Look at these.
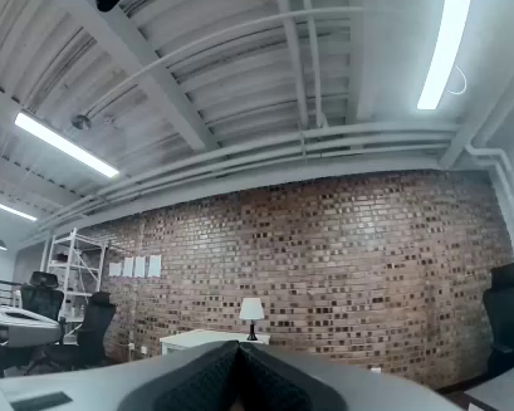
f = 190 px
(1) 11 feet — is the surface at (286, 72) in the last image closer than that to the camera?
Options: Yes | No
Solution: Yes
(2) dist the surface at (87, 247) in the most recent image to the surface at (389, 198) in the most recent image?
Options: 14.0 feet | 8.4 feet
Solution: 14.0 feet
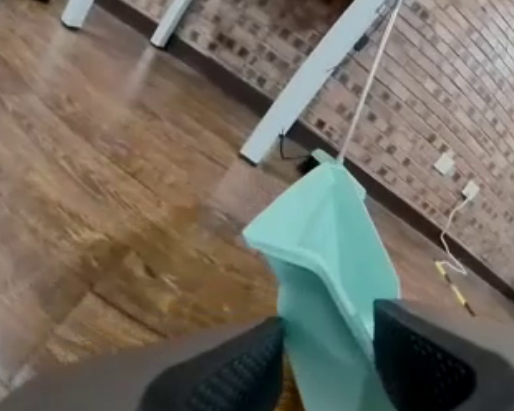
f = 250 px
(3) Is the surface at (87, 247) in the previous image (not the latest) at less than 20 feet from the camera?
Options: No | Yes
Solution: Yes
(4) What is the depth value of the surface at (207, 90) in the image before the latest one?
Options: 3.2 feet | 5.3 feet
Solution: 5.3 feet
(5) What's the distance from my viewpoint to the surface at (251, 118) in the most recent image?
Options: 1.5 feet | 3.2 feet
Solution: 3.2 feet
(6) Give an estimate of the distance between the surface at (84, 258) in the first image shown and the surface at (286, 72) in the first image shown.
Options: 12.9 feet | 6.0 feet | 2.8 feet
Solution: 12.9 feet
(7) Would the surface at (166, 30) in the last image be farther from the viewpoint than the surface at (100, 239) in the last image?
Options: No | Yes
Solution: Yes
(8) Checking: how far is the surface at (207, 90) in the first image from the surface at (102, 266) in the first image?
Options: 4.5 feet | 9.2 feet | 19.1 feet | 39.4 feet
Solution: 9.2 feet
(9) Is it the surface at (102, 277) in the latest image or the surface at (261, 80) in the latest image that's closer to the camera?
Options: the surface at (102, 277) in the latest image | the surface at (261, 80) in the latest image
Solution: the surface at (102, 277) in the latest image
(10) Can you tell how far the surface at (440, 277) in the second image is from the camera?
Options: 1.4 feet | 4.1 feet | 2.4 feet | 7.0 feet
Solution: 2.4 feet
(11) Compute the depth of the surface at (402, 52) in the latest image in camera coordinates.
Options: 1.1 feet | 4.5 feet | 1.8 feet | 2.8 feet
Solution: 2.8 feet
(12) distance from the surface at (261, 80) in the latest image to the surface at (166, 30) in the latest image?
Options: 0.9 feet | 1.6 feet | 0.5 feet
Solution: 1.6 feet
